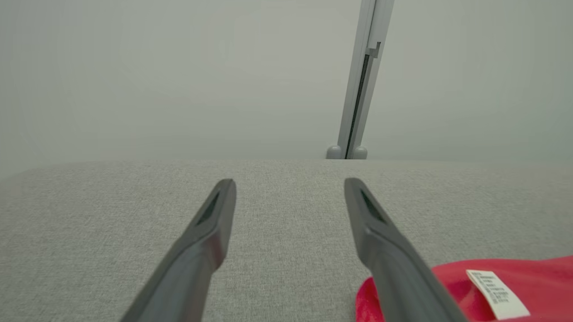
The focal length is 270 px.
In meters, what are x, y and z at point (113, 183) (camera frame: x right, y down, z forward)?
(-0.205, 0.026, 0.327)

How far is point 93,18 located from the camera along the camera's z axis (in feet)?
1.847

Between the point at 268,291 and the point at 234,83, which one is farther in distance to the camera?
the point at 234,83

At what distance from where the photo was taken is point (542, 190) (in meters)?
0.351

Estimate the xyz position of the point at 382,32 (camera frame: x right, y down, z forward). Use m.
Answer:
(0.219, -0.294, 0.615)

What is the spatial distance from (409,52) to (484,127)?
332mm

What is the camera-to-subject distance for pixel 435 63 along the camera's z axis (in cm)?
65.1

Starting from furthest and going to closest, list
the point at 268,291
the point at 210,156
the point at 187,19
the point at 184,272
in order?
the point at 210,156 > the point at 187,19 > the point at 268,291 > the point at 184,272

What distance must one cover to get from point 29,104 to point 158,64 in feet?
1.064

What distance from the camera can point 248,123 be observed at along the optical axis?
27.53 inches

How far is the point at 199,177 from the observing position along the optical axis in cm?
34.2

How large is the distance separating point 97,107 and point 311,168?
0.569 meters

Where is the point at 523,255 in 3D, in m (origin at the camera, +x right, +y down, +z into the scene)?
(0.219, 0.087, 0.233)

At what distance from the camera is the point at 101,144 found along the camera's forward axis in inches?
27.34

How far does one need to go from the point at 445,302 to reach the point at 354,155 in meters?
0.727

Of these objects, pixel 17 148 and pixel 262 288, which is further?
pixel 17 148

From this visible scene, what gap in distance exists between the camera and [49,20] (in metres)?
0.556

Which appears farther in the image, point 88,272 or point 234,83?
point 234,83

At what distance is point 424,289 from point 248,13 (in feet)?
2.081

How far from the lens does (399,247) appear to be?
7.1 centimetres

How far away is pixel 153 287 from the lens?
62 mm

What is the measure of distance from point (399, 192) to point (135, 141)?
648 mm

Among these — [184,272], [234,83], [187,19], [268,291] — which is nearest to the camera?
[184,272]
